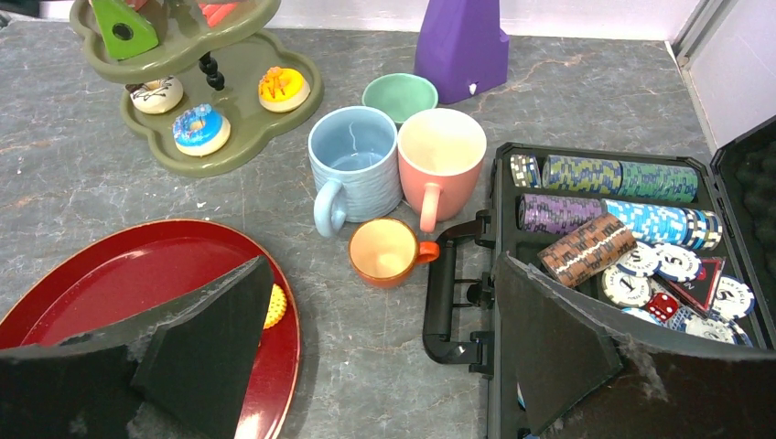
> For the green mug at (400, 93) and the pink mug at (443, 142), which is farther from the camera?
The more distant is the green mug.
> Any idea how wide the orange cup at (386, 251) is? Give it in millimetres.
It's about 65 millimetres across.
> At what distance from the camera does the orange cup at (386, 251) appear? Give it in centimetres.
That's 36.4 centimetres.
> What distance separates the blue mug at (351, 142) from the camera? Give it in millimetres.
443 millimetres, roughly.
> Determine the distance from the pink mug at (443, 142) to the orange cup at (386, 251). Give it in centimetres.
Around 12.3 centimetres.
